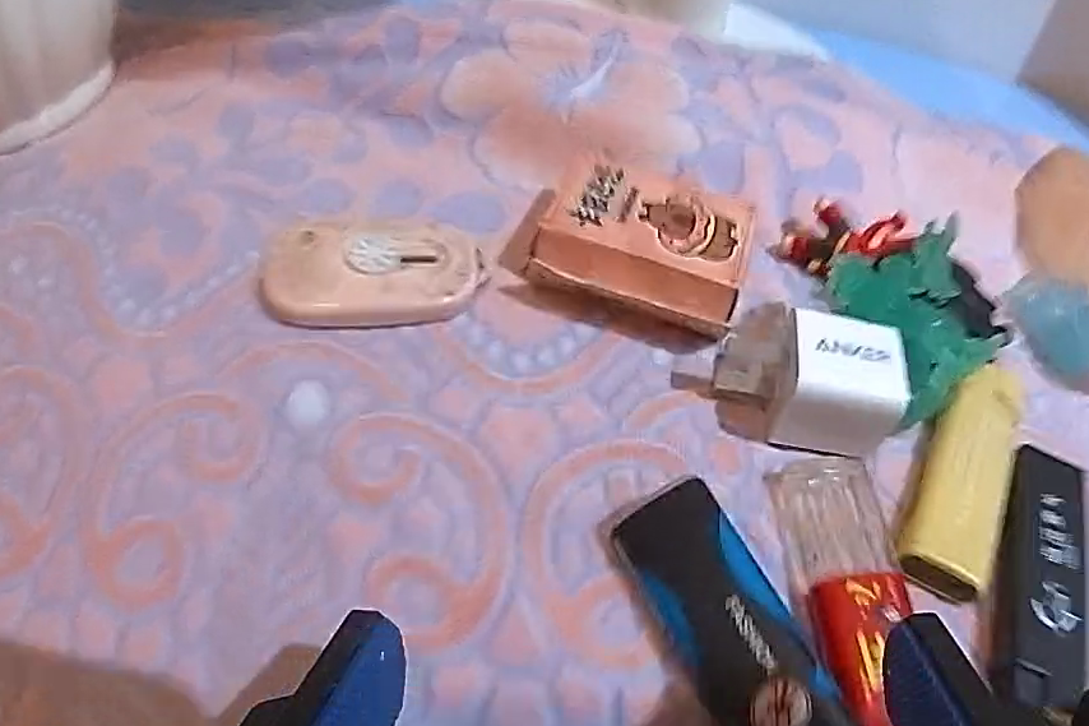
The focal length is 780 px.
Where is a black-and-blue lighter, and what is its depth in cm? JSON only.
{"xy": [747, 661], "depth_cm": 13.9}
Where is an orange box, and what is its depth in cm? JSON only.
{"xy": [639, 240], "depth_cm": 19.7}
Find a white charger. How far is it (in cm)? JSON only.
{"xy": [811, 374], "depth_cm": 17.2}
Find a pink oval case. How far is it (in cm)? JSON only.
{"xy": [371, 272], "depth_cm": 18.4}
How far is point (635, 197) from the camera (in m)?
0.208
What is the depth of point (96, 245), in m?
0.179
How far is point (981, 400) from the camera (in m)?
0.200
